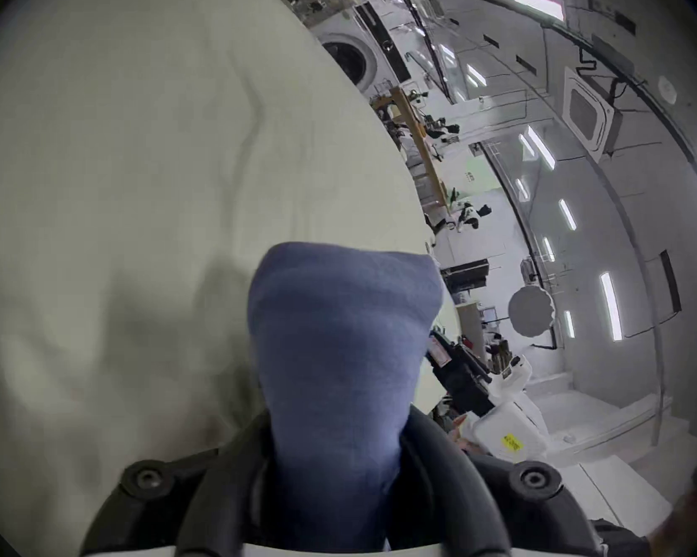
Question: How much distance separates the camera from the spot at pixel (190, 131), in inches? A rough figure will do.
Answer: 5in.

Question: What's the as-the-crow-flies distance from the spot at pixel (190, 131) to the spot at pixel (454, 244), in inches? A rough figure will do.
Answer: 211in.

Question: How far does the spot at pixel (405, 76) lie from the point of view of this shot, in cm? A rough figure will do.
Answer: 109cm.

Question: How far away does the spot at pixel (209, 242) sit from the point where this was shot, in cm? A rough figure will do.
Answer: 14cm.

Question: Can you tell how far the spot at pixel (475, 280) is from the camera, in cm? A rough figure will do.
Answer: 651cm.

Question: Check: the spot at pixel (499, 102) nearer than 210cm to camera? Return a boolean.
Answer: False

